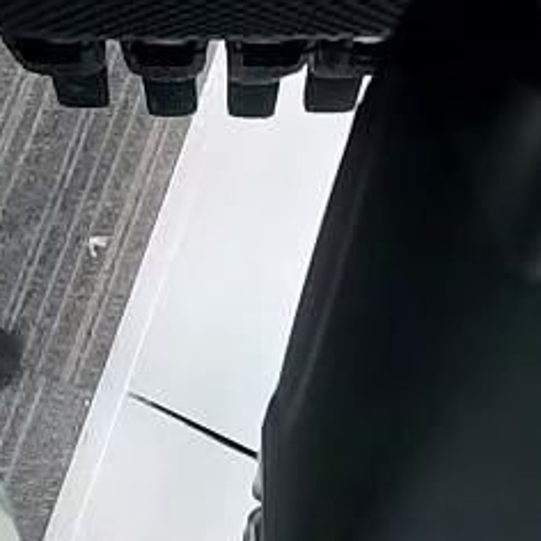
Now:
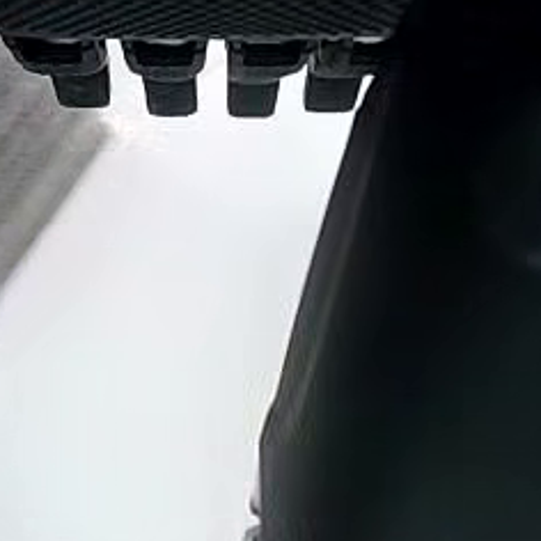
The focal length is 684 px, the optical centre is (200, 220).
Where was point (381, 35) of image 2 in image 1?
on the gripper
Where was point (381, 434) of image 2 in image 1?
on the gripper
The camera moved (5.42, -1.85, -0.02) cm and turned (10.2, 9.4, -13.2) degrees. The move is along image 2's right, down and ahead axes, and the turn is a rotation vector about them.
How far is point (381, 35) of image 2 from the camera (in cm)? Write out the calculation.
Same point in image 1: it moves with the camera, so can't triangulate
Depth ~ 6.5 cm
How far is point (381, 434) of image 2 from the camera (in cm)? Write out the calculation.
Same point in image 1: it moves with the camera, so can't triangulate
Depth ~ 5.5 cm
